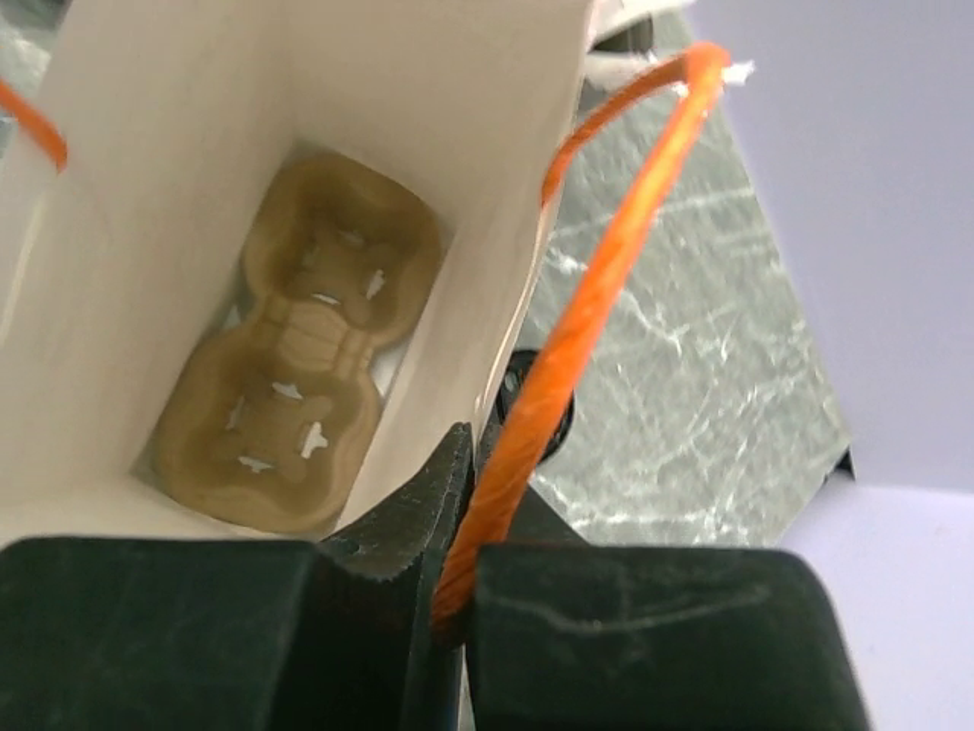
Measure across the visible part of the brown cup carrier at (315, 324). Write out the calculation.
Real size ≈ 19.3 cm
Endpoints: (224, 520), (384, 178)
Size in pixels = √((384 - 224)² + (520 - 178)²) = 378 px
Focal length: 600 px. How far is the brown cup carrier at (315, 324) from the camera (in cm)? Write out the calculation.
Depth = focal length · real size / size in pixels = 600 · 19.3 / 378 = 30.6 cm
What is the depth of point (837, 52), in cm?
52.4
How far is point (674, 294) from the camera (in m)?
0.57
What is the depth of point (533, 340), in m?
0.48
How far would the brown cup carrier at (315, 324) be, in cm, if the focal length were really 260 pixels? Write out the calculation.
Depth = focal length · real size / size in pixels = 260 · 19.3 / 378 = 13.3 cm
